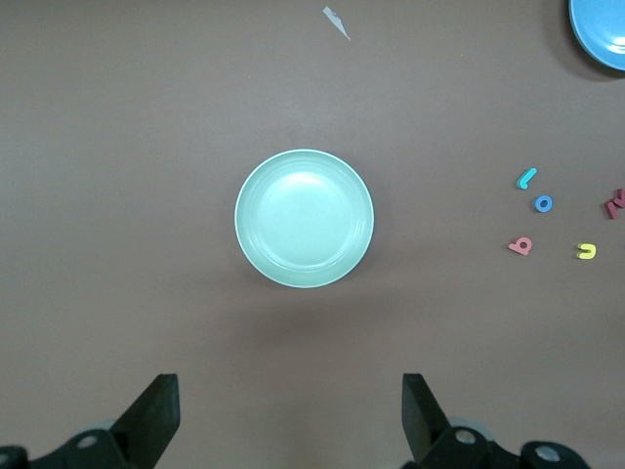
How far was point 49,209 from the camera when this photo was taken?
1.828ft

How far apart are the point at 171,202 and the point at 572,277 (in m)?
0.62

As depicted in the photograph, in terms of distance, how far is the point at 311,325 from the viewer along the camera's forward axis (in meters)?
0.59

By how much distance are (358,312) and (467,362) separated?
195 mm

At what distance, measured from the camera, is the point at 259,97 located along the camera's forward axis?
536mm

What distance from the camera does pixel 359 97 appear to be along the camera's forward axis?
0.54 m

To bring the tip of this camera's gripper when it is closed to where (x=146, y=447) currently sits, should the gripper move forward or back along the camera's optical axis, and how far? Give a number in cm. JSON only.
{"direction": "back", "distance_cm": 4.2}

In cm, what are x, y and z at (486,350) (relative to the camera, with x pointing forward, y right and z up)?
(60.0, 27.3, -17.8)

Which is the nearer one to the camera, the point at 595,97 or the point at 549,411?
the point at 595,97

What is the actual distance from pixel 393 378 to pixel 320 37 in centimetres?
52.4

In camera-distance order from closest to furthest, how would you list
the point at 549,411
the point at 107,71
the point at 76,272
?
the point at 107,71 < the point at 76,272 < the point at 549,411

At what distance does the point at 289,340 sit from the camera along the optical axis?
59.3 cm

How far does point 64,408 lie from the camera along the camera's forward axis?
0.61m

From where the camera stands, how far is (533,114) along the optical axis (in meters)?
0.54

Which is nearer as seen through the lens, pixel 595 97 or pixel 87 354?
pixel 595 97

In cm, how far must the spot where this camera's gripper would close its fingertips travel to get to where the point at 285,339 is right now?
44.1

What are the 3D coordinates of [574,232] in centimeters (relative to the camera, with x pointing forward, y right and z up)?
(57.2, 39.6, 1.0)

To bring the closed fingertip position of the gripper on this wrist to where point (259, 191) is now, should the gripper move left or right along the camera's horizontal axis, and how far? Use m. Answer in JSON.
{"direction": "left", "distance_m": 0.071}

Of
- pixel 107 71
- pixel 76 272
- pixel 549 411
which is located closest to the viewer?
pixel 107 71

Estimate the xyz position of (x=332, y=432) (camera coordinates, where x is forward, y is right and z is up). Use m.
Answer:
(0.619, 0.028, -0.318)

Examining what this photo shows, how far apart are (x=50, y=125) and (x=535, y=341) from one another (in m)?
0.80

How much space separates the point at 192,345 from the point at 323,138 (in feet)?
1.24

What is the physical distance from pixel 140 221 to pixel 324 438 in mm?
454

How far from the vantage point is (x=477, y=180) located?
55.8cm

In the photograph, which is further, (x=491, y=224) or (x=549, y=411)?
(x=549, y=411)

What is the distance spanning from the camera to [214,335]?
591mm

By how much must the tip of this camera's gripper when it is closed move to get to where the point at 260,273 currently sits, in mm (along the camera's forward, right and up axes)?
(412, -74, 10)
